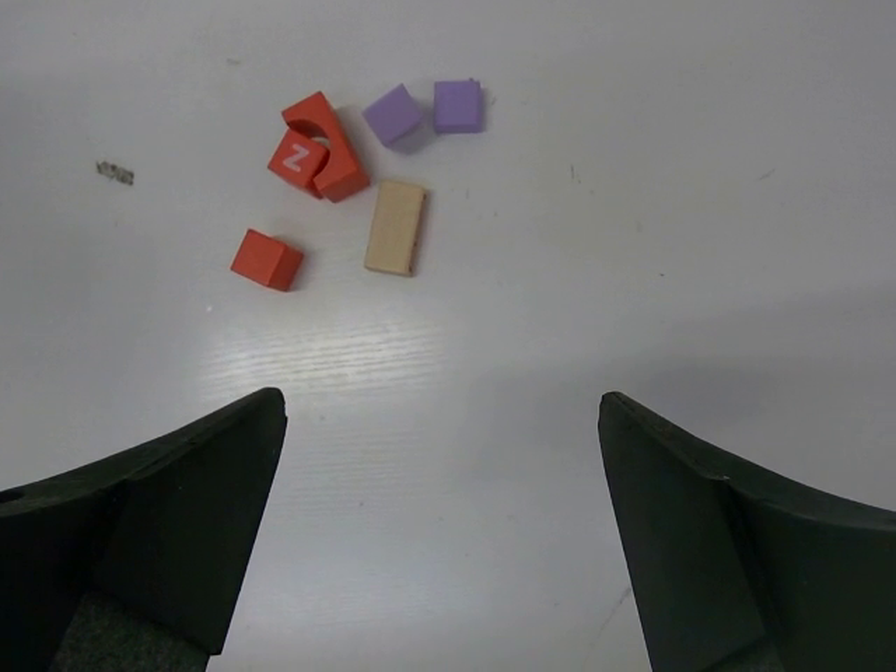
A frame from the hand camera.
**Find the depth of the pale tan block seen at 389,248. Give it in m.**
0.355 meters

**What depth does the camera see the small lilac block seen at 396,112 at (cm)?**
33.1 centimeters

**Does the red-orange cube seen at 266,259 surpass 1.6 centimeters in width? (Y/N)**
Y

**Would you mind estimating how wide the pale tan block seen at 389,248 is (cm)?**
3.0 centimeters

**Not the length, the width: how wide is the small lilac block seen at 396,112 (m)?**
0.031 meters

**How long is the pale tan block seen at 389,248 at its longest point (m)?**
0.059 meters

